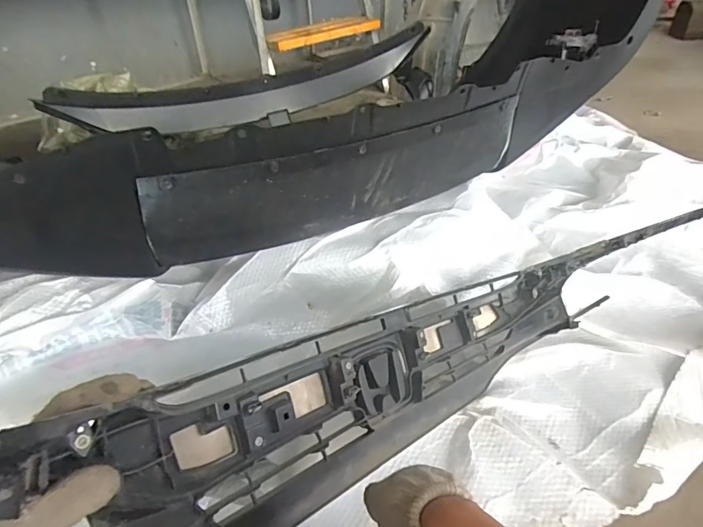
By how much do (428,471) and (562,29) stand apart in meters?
1.218

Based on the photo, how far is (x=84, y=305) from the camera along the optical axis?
931 millimetres

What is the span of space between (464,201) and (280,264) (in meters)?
0.447

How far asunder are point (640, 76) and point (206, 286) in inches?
92.41

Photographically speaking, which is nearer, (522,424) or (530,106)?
(522,424)

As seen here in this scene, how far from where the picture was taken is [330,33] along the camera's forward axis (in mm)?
2039

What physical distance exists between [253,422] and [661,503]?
686 millimetres

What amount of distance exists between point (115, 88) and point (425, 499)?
128.0 cm

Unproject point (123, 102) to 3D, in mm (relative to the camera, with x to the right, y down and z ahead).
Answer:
(-554, -390, 1069)

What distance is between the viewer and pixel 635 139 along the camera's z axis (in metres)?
1.627

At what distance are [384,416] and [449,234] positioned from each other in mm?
454

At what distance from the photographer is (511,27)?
128.6cm

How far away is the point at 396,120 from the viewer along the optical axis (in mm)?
846

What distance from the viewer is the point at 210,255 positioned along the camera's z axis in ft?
2.701

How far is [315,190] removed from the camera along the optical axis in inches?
33.42

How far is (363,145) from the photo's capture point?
2.762 feet

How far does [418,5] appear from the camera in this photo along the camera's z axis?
1937 millimetres

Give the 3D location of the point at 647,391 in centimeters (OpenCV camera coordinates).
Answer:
(58.6, 25.4, 87.2)

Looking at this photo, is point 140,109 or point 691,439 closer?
point 691,439

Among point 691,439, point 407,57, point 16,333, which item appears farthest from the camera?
point 407,57

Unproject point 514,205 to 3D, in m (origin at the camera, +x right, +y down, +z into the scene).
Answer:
(0.491, -0.175, 1.324)

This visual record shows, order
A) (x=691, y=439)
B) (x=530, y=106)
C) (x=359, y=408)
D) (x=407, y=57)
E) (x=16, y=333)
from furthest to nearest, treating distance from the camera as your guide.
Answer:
(x=407, y=57) > (x=530, y=106) > (x=16, y=333) > (x=691, y=439) > (x=359, y=408)

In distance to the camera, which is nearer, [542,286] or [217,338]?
[542,286]
